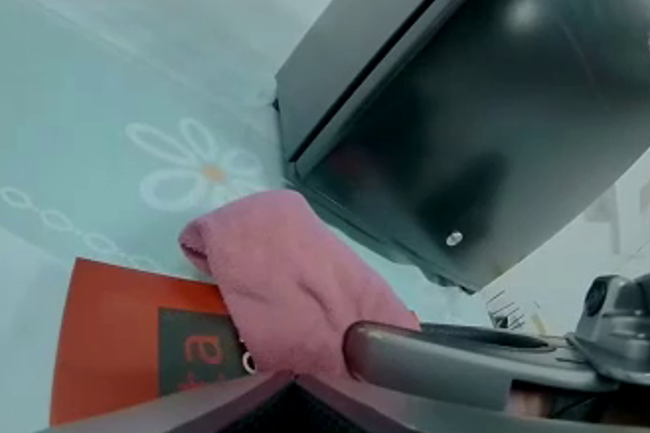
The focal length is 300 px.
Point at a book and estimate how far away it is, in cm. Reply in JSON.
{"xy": [129, 345], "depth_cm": 9.1}
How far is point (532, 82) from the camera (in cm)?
21.9
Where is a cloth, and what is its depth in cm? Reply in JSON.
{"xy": [293, 277], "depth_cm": 13.3}
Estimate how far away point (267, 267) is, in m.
0.133
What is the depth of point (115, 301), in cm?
9.8
